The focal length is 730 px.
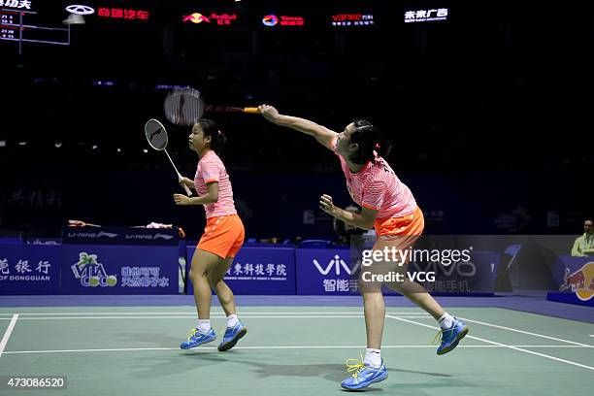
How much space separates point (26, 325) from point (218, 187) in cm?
314

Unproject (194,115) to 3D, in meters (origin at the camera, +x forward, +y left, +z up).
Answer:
(7.14, 1.00, 0.80)

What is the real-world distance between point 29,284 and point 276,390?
850cm

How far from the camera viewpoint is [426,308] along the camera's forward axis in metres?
5.17

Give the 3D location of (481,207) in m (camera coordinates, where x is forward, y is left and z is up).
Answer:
(23.52, -5.96, -0.30)

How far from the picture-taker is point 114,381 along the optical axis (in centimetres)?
464

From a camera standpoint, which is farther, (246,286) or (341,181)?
(341,181)

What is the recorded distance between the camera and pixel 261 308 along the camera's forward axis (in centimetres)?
1034

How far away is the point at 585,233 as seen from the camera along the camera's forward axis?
45.6 ft

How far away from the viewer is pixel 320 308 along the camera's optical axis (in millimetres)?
10492

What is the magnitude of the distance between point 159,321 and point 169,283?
13.4 ft

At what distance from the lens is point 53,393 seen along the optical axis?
4195 millimetres

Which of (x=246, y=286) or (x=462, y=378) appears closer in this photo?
(x=462, y=378)

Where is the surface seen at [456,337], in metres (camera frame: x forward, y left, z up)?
(5.10, -1.12, -0.97)

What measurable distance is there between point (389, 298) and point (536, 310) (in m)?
2.66

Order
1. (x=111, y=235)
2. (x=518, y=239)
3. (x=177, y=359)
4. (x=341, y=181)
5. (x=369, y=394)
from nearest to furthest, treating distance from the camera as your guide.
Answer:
(x=369, y=394)
(x=177, y=359)
(x=111, y=235)
(x=518, y=239)
(x=341, y=181)

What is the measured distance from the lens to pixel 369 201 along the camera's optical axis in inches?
182

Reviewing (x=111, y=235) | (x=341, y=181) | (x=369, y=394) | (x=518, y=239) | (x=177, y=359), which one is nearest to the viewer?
(x=369, y=394)

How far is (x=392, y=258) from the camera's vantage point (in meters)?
4.73

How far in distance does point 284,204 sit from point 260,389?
21120 mm

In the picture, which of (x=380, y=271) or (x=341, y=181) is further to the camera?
(x=341, y=181)

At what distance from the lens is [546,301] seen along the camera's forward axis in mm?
12602

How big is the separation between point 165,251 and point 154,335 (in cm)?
531
